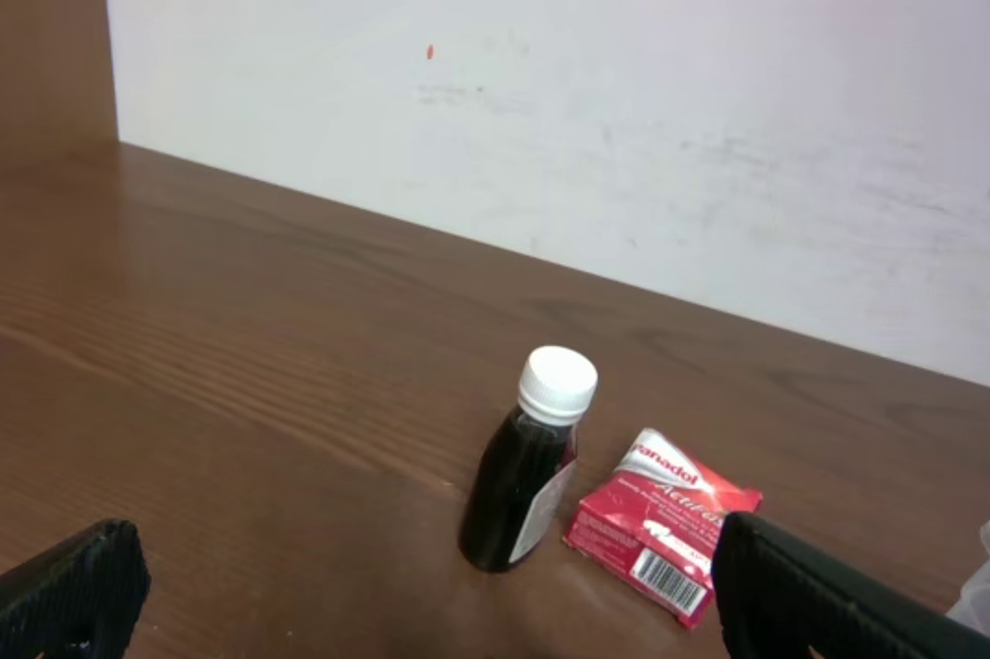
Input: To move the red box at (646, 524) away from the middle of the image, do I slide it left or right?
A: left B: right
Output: B: right
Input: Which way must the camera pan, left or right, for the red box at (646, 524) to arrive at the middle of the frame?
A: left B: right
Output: B: right
